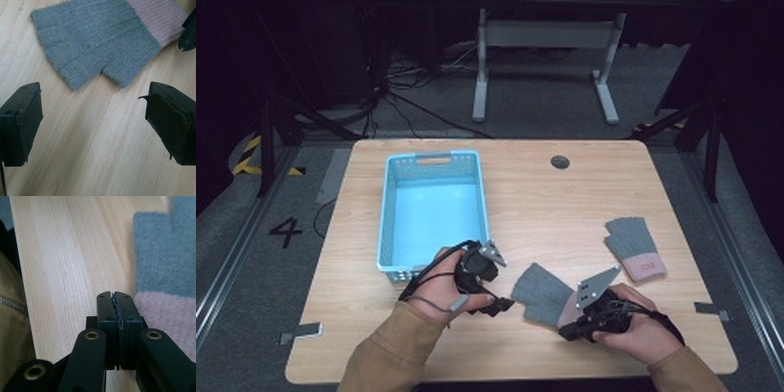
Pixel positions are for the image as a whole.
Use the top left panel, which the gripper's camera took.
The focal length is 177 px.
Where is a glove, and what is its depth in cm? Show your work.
Pixel: (101, 37)
Opposite edges: (41, 44), (167, 44)
Span in pixels = 167 - 41 = 126 px
Real span ~ 13.6 cm
Depth = focal length * real span / span in pixels = 177 * 13.6 / 126 = 19.1 cm
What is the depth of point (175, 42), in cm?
20.5
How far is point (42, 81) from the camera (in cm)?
16.7
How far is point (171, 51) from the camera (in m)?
0.201
